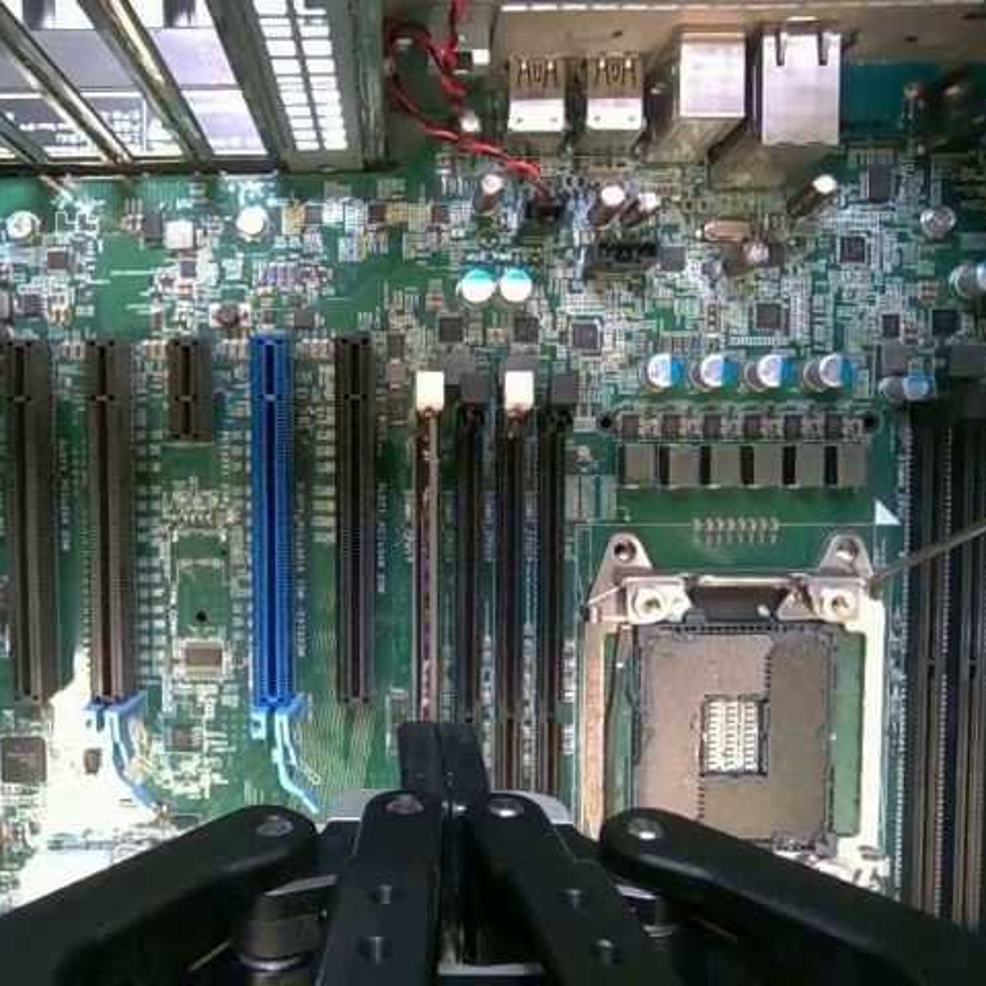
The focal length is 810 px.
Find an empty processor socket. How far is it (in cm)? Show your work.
Pixel: (730, 709)
Endpoints: (654, 726), (828, 736)
Size in the image = sqrt((828 - 654)**2 + (736 - 726)**2) = 174 px
Actual size ~ 4.4 cm
Depth = focal length * actual size / size in the image = 810 * 4.4 / 174 = 20.5 cm
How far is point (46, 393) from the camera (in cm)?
20.2
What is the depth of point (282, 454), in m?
0.198
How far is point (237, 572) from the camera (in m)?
0.206
